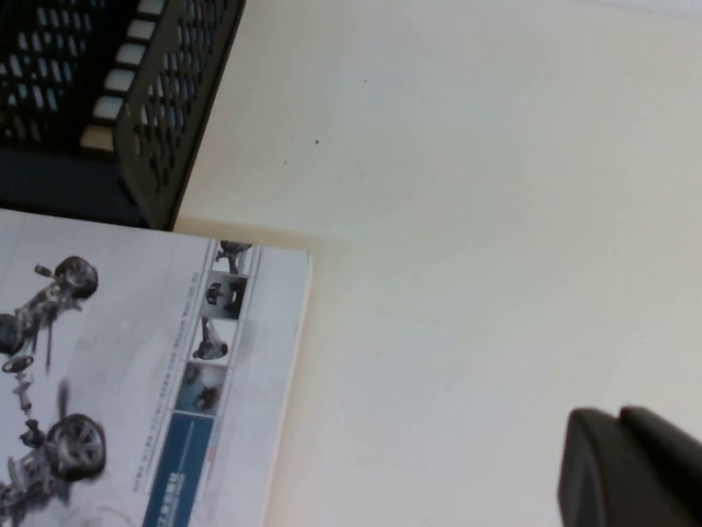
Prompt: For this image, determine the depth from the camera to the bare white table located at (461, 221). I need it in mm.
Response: 419

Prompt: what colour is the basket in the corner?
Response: The basket is black.

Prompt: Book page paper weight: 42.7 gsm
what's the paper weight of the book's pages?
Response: The book's pages are 42.7 gsm.

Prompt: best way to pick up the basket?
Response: Grip a side wall by the rim, lift straight up.

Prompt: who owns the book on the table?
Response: Can't tell who owns it from the photo.

